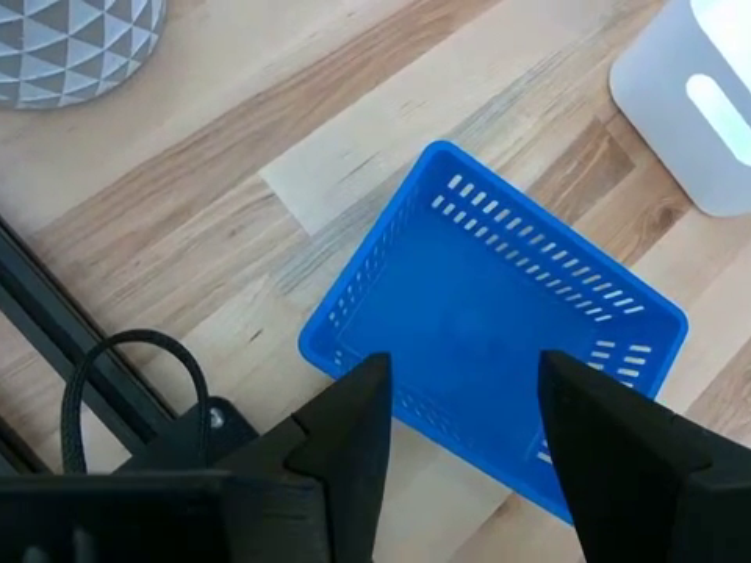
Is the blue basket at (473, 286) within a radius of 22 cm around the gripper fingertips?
yep
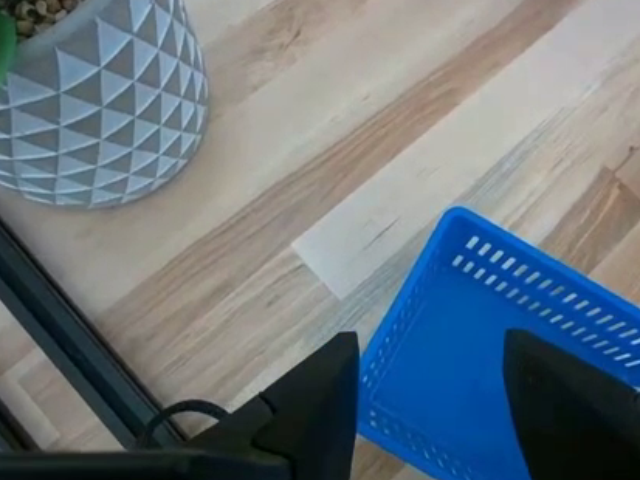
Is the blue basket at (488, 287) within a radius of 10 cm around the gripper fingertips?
nope
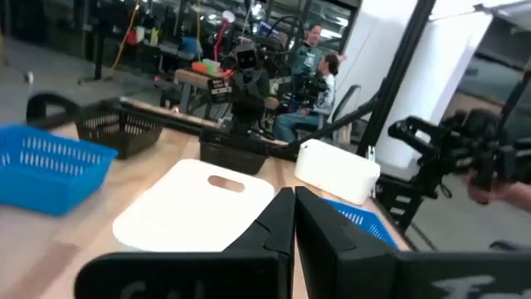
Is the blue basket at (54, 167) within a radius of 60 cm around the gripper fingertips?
yep
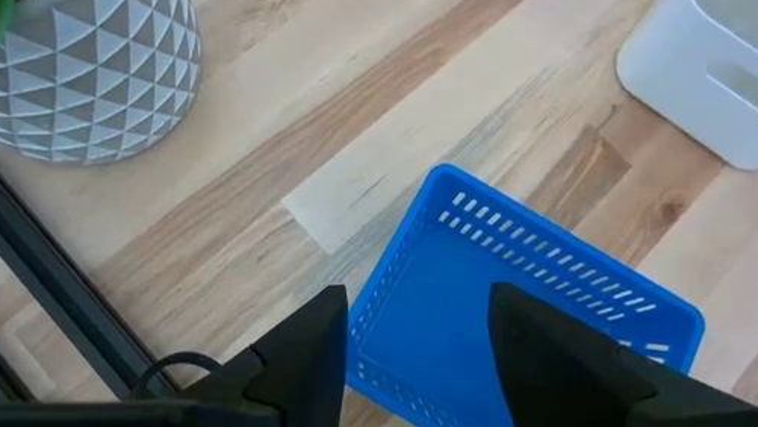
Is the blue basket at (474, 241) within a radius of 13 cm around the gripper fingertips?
nope
